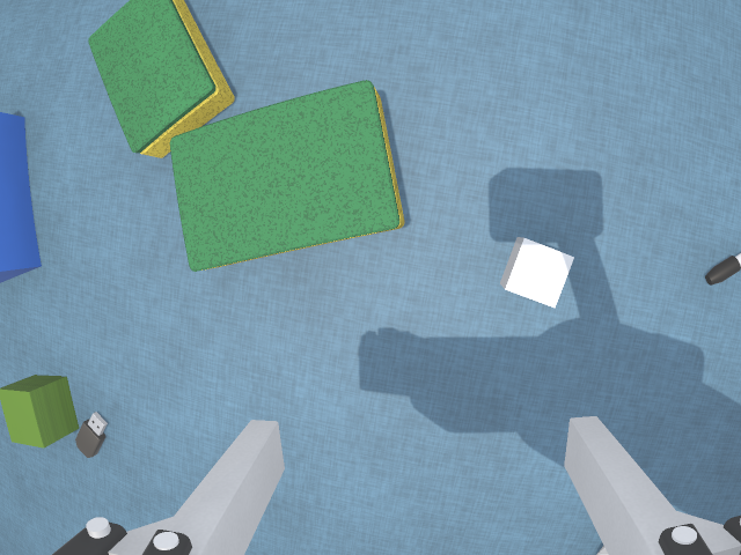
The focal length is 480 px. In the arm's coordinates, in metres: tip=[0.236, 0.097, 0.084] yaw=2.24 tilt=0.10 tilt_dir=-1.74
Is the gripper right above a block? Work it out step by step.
Block: at (536, 272)
Spot straight below the gripper: (439, 336)
Gap right in the image ≈ 0.046 m
Gap up in the image ≈ 0.036 m
Image right, in the arm's axes = (cos(yaw), sin(yaw)) = (cos(2.24), sin(2.24)) = (-0.620, 0.784)
Image up, in the arm's axes = (-sin(yaw), cos(yaw)) = (-0.784, -0.620)
Move = gap right · image right + gap up · image up = 0.046 · (-0.620, 0.784) + 0.036 · (-0.784, -0.620) = (-0.057, 0.014) m
New position = tip + move = (0.236, 0.097) + (-0.057, 0.014) = (0.179, 0.111) m
Distance to move = √((-0.057)² + 0.014²) = 0.059 m
Lined up (within 0.02 m)? 0.059 ≥ 0.02, so no
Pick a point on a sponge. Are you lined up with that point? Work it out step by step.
Sponge: at (286, 177)
Spot straight below the gripper: (439, 336)
Gap right in the image ≈ -0.071 m
Gap up in the image ≈ 0.083 m
Image right, in the arm's axes = (cos(yaw), sin(yaw)) = (cos(2.24), sin(2.24)) = (-0.620, 0.784)
Image up, in the arm's axes = (-sin(yaw), cos(yaw)) = (-0.784, -0.620)
Move = gap right · image right + gap up · image up = -0.071 · (-0.620, 0.784) + 0.083 · (-0.784, -0.620) = (-0.021, -0.107) m
New position = tip + move = (0.236, 0.097) + (-0.021, -0.107) = (0.215, -0.010) m
Distance to move = √((-0.021)² + (-0.107)²) = 0.109 m
Lined up (within 0.02 m)? 0.109 ≥ 0.02, so no
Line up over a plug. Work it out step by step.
Plug: at (736, 261)
Spot straight below the gripper: (439, 336)
Gap right in the image ≈ 0.167 m
Gap up in the image ≈ 0.040 m
Image right, in the arm's axes = (cos(yaw), sin(yaw)) = (cos(2.24), sin(2.24)) = (-0.620, 0.784)
Image up, in the arm's axes = (-sin(yaw), cos(yaw)) = (-0.784, -0.620)
Move = gap right · image right + gap up · image up = 0.167 · (-0.620, 0.784) + 0.040 · (-0.784, -0.620) = (-0.135, 0.106) m
New position = tip + move = (0.236, 0.097) + (-0.135, 0.106) = (0.101, 0.203) m
Distance to move = √((-0.135)² + 0.106²) = 0.172 m
Lined up already (within 0.02 m)? 0.172 ≥ 0.02, so no
